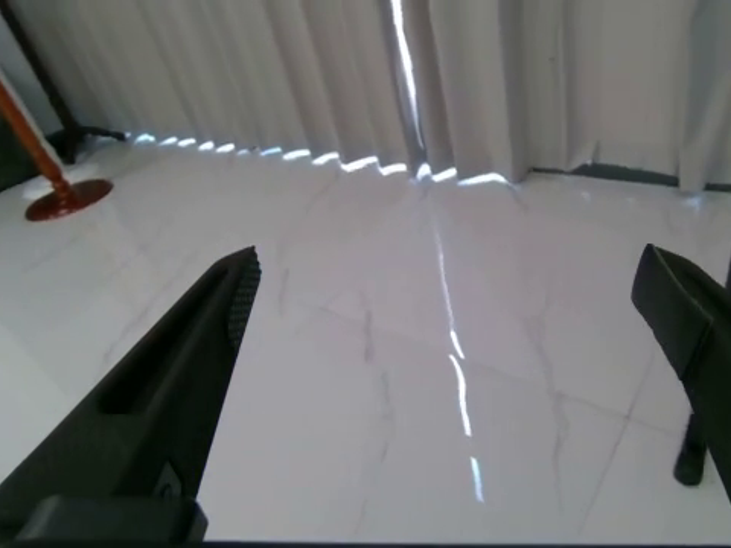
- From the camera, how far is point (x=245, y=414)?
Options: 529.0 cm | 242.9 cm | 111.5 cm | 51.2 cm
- 111.5 cm
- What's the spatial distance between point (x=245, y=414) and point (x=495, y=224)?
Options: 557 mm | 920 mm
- 920 mm
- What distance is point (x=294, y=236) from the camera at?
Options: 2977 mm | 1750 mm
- 1750 mm
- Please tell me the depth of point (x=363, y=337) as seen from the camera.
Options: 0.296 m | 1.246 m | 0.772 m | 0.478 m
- 1.246 m
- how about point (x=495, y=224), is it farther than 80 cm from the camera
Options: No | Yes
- Yes
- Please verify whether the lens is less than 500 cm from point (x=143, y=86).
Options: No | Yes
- Yes
